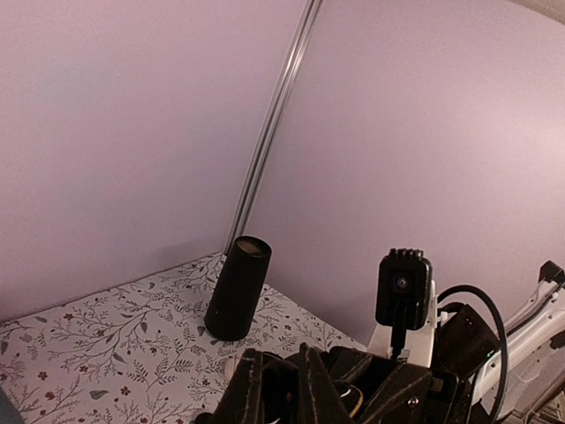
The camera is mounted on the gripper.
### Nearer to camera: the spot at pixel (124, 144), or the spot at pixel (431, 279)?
spot at pixel (431, 279)

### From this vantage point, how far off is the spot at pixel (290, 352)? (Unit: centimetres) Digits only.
59.9

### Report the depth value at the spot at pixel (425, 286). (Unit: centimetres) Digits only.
17.6

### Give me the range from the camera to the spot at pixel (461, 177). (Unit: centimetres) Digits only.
57.6

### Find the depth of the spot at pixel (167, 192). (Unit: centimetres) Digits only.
62.0

